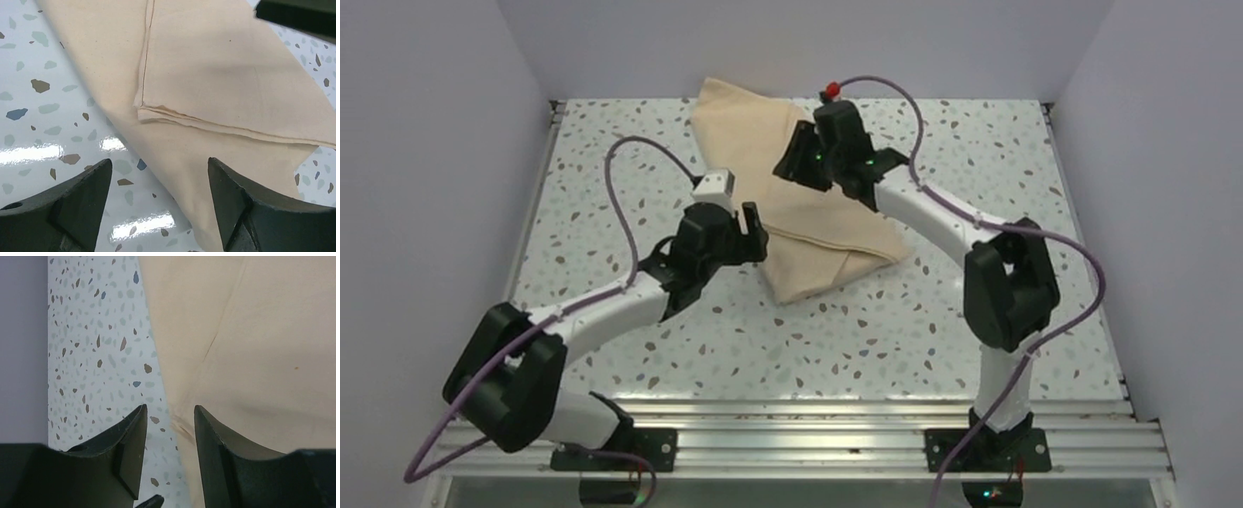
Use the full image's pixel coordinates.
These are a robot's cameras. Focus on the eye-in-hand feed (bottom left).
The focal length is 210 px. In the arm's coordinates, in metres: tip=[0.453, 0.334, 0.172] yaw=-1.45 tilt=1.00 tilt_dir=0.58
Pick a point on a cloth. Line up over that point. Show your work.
Cloth: at (252, 335)
Going straight down, the gripper lands at: (224, 399)
Gap right in the image ≈ 0.029 m
Gap up in the image ≈ 0.071 m
Image right, in the arm's axes = (cos(yaw), sin(yaw)) = (cos(-1.45), sin(-1.45)) = (0.121, -0.993)
Image up, in the arm's axes = (-sin(yaw), cos(yaw)) = (0.993, 0.121)
Move = gap right × image right + gap up × image up = 0.029 × (0.121, -0.993) + 0.071 × (0.993, 0.121) = (0.074, -0.020) m
Target = tip + move = (0.453, 0.334) + (0.074, -0.020) = (0.527, 0.314) m
Length of the move = √(0.074² + (-0.020)²) = 0.077 m
Lined up to begin with (within 0.02 m)? 0.077 ≥ 0.02, so no
